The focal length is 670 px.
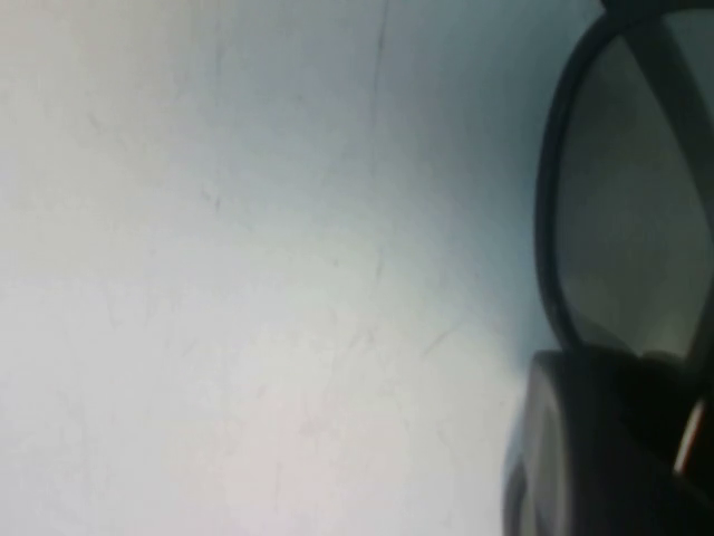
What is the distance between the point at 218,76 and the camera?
4.69 inches

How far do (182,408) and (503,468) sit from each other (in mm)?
71

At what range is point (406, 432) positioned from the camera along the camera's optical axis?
0.147 metres

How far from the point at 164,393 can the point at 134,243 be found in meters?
0.033

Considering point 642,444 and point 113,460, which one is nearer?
point 642,444

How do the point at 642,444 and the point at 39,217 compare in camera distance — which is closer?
the point at 642,444

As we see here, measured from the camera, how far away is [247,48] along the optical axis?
0.386 feet

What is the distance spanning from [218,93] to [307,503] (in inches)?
3.56

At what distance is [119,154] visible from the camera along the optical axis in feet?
0.406

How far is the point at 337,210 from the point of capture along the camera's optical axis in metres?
0.128

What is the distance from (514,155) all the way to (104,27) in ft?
0.247

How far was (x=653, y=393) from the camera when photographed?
0.112 m

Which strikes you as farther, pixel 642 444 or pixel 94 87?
pixel 94 87

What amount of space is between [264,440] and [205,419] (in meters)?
0.013

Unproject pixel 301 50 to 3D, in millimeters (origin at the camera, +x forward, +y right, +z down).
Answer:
(118, -9, -40)

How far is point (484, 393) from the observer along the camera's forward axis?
143mm

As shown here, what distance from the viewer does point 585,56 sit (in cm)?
11.9

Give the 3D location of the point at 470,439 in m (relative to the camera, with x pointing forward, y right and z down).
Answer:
(0.148, 0.025, 0.034)

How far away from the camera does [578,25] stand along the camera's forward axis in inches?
4.62

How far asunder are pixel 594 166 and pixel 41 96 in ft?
0.327

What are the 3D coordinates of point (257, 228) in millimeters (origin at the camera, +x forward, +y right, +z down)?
(129, -19, -10)
